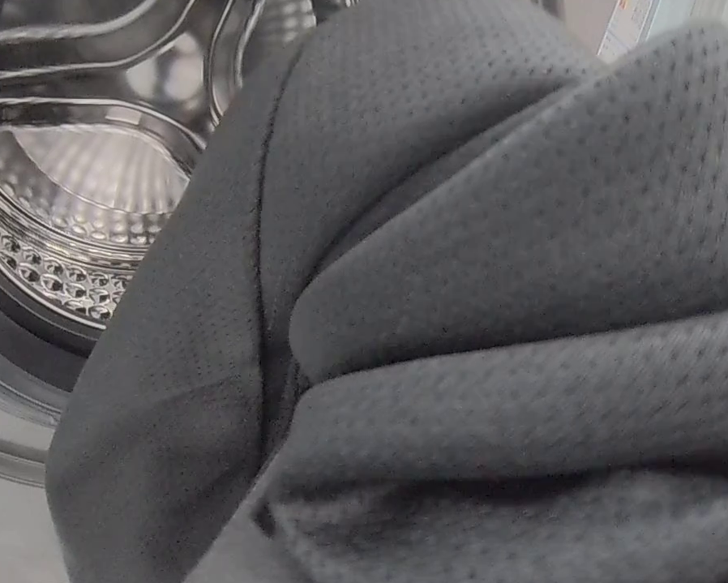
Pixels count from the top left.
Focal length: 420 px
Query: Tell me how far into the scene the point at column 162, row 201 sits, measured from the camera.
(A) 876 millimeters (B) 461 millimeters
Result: (B) 461 millimeters
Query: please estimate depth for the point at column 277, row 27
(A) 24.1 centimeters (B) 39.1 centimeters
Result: (B) 39.1 centimeters
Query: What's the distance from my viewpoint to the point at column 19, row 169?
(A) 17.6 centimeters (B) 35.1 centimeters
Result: (B) 35.1 centimeters
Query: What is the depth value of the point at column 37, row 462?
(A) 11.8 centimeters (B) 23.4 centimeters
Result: (B) 23.4 centimeters
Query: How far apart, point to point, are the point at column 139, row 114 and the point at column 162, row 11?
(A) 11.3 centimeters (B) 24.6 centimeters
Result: (A) 11.3 centimeters
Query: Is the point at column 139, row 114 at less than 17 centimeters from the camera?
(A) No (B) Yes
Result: (A) No
